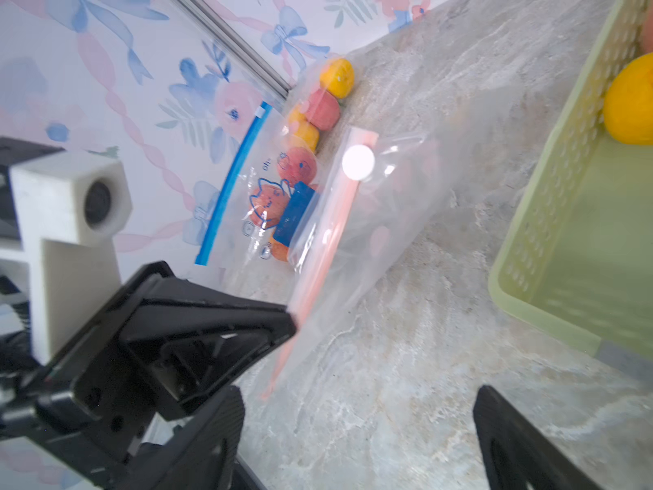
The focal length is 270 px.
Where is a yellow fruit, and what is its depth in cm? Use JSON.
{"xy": [336, 79], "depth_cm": 49.6}
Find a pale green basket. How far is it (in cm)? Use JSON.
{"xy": [632, 266], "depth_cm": 21.0}
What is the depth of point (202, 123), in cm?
64.8
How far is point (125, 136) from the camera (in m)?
0.547
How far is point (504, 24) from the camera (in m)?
0.365
